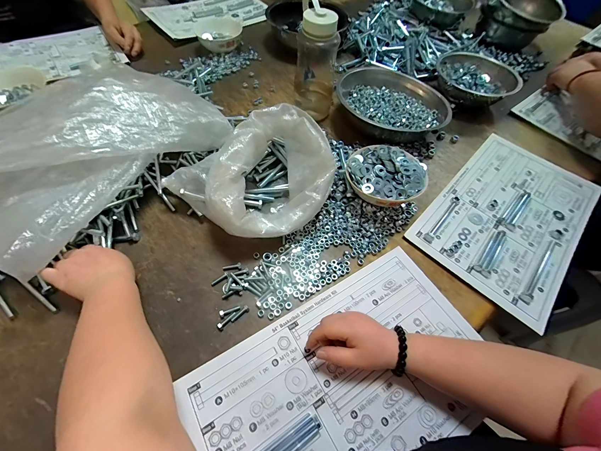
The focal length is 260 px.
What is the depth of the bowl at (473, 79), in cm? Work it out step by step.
Endpoints: (436, 62), (520, 90)
Real span ≈ 23.1 cm
Apparent span = √((520 − 436)² + (90 − 62)²) = 89 px
Depth = focal length × real span ÷ apparent span = 260 × 23.1 ÷ 89 = 67.5 cm
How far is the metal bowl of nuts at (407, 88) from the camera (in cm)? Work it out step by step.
Endpoints: (336, 86), (450, 121)
Real span ≈ 28.1 cm
Apparent span = √((450 − 336)² + (121 − 86)²) = 119 px
Depth = focal length × real span ÷ apparent span = 260 × 28.1 ÷ 119 = 61.4 cm
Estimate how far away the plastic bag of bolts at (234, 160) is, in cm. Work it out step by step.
Endpoints: (208, 218), (323, 131)
Real span ≈ 24.5 cm
Apparent span = √((323 − 208)² + (218 − 131)²) = 144 px
Depth = focal length × real span ÷ apparent span = 260 × 24.5 ÷ 144 = 44.2 cm
